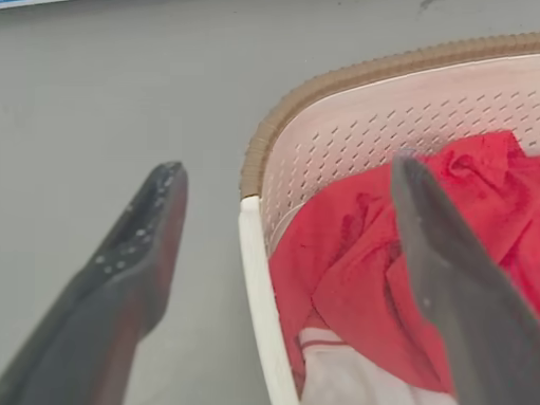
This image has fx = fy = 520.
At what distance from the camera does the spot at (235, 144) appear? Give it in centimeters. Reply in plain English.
In camera coordinates, the spot at (235, 144) has a depth of 42.1 centimeters.
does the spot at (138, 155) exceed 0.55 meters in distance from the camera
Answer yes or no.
no
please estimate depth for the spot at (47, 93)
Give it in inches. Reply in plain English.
Relative to the camera, the spot at (47, 93) sits at a depth of 16.8 inches.
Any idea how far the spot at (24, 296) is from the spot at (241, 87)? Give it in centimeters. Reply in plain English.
A straight line from the spot at (24, 296) to the spot at (241, 87) would be 22.6 centimeters long.
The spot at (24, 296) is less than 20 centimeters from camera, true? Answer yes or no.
no
